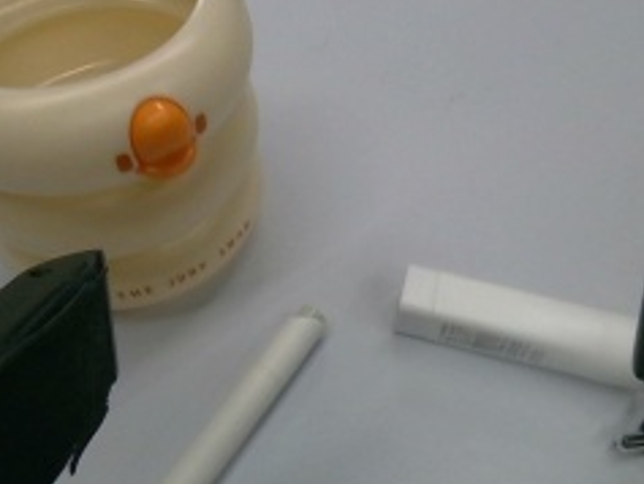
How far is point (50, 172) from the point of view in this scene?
0.143 meters

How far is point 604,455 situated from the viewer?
19.6 centimetres

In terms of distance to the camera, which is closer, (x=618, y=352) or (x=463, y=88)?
(x=618, y=352)

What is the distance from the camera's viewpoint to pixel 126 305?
200mm

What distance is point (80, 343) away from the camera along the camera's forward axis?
7.8 cm

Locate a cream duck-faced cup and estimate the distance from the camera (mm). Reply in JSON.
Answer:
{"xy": [74, 104], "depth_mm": 139}

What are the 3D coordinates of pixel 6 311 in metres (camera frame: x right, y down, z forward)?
(-0.039, 0.009, 0.072)

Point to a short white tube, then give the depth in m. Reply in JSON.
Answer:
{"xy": [517, 324], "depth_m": 0.198}

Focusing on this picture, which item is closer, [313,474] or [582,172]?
[313,474]

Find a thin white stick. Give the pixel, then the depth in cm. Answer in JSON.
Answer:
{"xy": [226, 436], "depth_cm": 18.4}

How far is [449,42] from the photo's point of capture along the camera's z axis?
31.2cm

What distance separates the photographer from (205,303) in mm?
221

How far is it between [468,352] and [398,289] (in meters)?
0.035

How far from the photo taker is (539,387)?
20.8 centimetres

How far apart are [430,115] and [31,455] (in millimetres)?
245

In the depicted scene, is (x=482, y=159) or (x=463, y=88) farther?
(x=463, y=88)

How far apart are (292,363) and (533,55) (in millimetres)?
215

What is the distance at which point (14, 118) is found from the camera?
0.138m

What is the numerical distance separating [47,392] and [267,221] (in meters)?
0.173

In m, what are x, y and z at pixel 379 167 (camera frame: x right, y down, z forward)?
(0.025, -0.033, 0.262)
